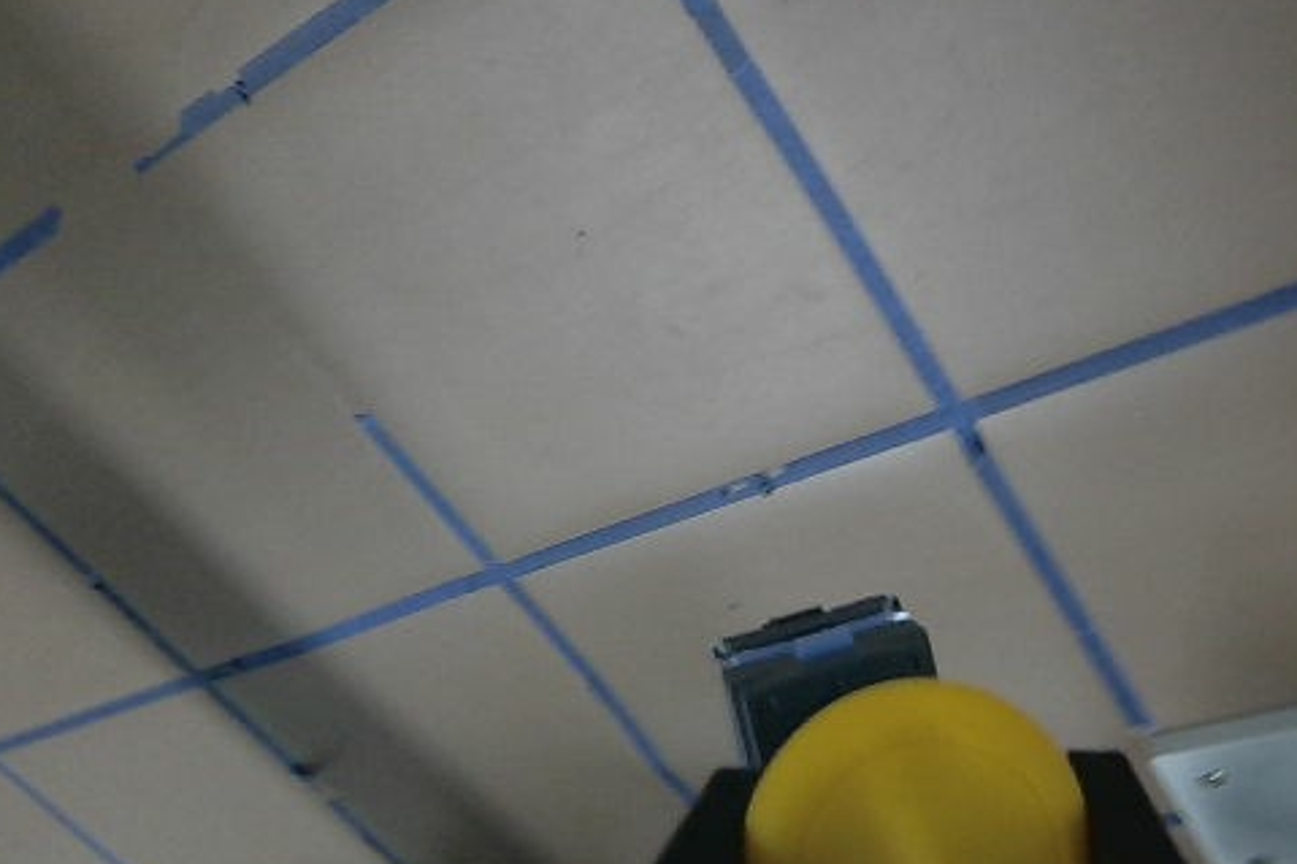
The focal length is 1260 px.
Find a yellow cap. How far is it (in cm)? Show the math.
Position in the image: (913, 830)
Opposite edges: (748, 853), (1084, 853)
Size in the image = 1084 − 748 = 336 px
Actual size ≈ 3.6 cm
Distance = focal length × actual size ÷ size in the image = 1260 × 3.6 ÷ 336 = 13.5 cm
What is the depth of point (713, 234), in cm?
46.4
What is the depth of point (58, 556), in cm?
67.5
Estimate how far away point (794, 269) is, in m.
0.465
